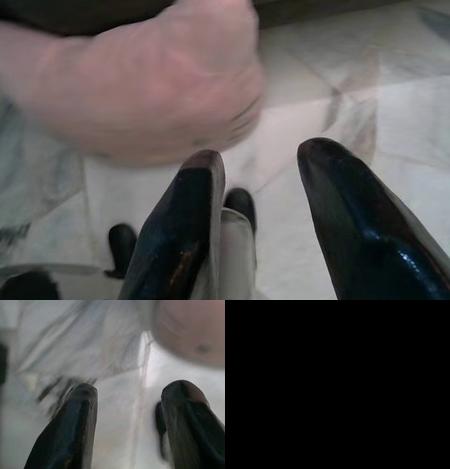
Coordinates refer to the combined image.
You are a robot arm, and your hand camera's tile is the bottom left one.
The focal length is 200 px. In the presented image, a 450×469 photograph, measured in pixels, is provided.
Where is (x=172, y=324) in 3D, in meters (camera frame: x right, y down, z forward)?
(0.162, -0.160, 0.528)

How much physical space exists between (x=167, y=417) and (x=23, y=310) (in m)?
0.69

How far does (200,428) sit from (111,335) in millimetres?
578

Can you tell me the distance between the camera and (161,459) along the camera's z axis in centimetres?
62.4

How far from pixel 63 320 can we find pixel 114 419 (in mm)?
350

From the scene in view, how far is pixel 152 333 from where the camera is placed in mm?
599

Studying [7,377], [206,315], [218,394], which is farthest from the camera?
[7,377]

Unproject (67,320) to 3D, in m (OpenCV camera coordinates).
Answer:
(-0.143, -0.201, 0.630)

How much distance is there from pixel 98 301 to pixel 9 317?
313 mm

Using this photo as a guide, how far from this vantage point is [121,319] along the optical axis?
1.996ft

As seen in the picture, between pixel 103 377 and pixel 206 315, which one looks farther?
pixel 103 377

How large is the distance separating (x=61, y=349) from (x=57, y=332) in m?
0.06

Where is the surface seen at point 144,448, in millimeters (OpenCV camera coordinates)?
(102, 200, 626)

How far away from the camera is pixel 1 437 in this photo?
780mm

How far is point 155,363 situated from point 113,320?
186 millimetres

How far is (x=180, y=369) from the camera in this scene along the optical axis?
1.949ft

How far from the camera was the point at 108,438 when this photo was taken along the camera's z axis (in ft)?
2.10

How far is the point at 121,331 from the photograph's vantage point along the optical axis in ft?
2.01

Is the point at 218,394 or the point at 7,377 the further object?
the point at 7,377

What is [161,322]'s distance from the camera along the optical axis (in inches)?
22.66

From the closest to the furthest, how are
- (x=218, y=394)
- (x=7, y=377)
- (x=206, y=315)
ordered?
(x=206, y=315)
(x=218, y=394)
(x=7, y=377)

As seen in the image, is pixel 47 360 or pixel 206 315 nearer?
pixel 206 315

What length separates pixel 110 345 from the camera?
61.9 cm
